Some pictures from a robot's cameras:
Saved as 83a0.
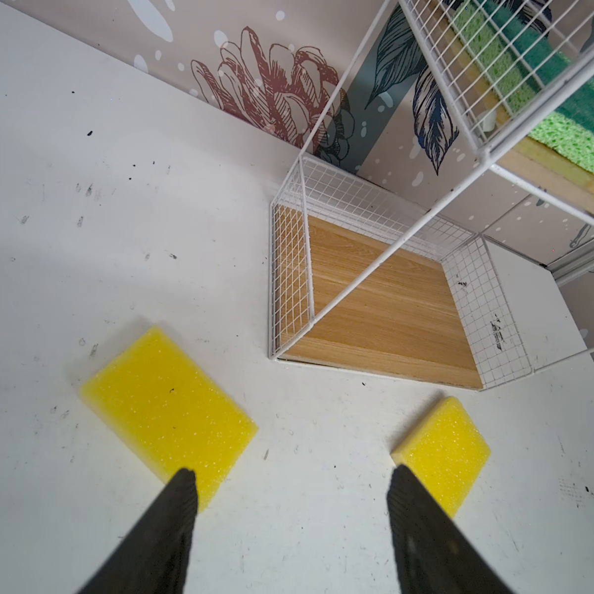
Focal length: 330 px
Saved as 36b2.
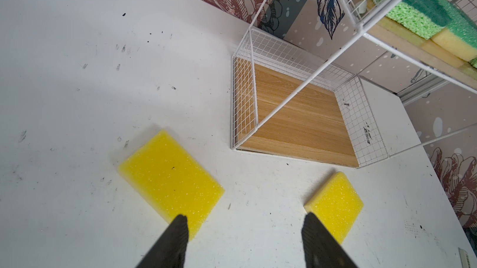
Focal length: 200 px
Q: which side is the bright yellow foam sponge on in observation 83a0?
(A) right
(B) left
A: B
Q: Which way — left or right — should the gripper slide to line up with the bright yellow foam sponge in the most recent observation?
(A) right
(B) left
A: B
